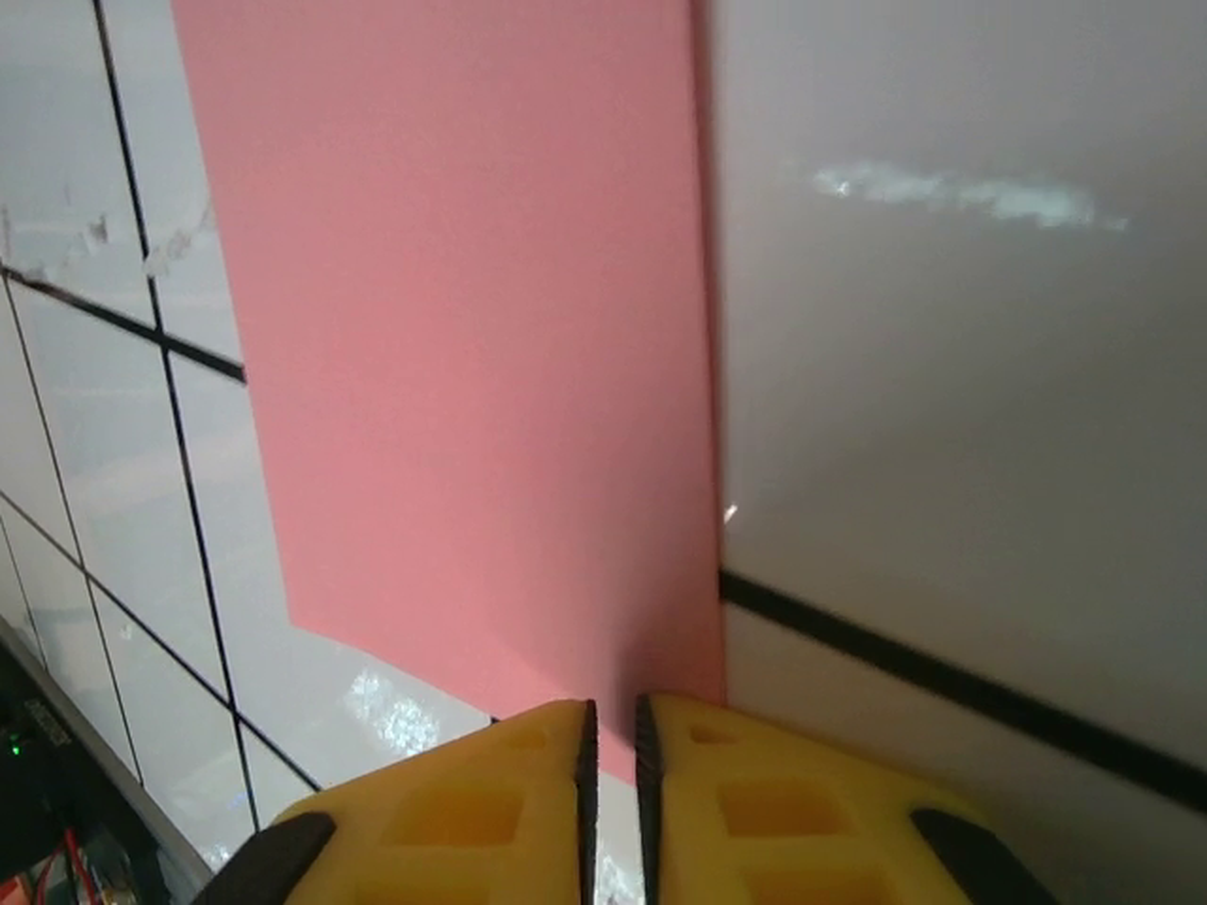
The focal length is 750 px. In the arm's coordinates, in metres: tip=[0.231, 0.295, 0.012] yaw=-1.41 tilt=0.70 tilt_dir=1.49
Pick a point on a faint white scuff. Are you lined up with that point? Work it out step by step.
Faint white scuff: pixel (1045, 202)
Where the gripper would land if it went straight down: (636, 720)
Error right in the picture ≈ 0.039 m
Error up in the picture ≈ 0.063 m
Picture right, in the arm's axes = (cos(yaw), sin(yaw)) = (cos(-1.41), sin(-1.41)) = (0.160, -0.987)
Picture up, in the arm's axes = (-sin(yaw), cos(yaw)) = (0.987, 0.160)
Move = error right * picture right + error up * picture up = 0.039 * (0.160, -0.987) + 0.063 * (0.987, 0.160) = (0.068, -0.028) m
Target = tip + move = (0.231, 0.295) + (0.068, -0.028) = (0.299, 0.267) m
Distance to move = sqrt(0.068^2 + (-0.028)^2) = 0.074 m
Lined up (within 0.02 m)? 0.074 >= 0.02, so no
